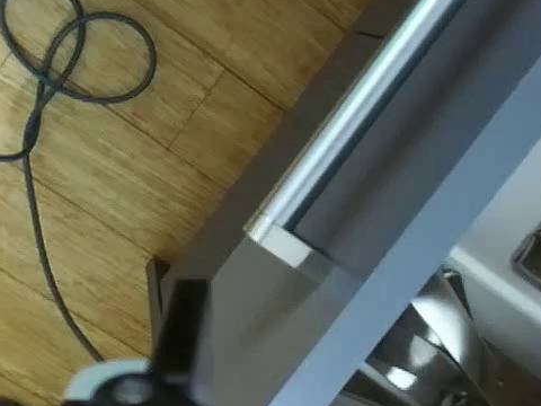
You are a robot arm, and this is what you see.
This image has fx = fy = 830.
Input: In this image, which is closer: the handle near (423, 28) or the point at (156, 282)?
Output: handle near (423, 28)
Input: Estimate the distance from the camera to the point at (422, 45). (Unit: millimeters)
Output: 364
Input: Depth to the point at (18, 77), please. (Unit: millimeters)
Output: 1092
